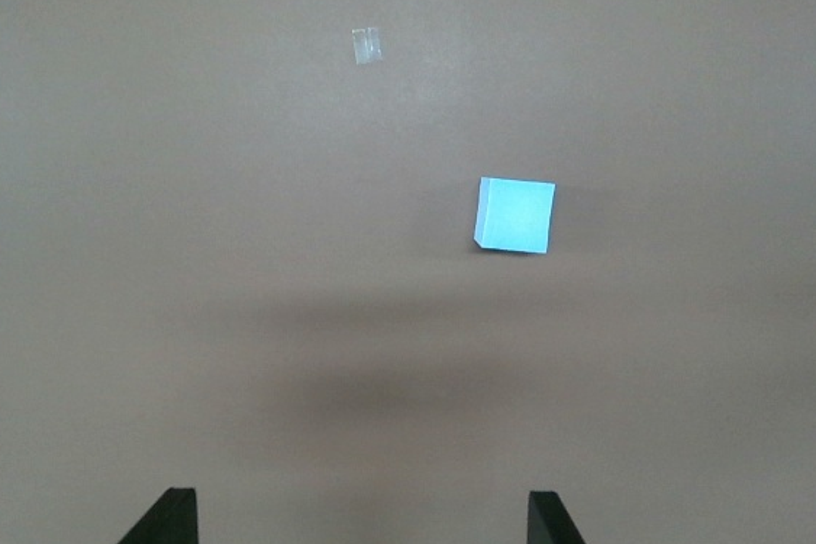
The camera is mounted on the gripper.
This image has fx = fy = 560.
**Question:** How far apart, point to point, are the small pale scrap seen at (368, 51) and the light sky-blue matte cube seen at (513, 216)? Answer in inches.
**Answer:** 8.0

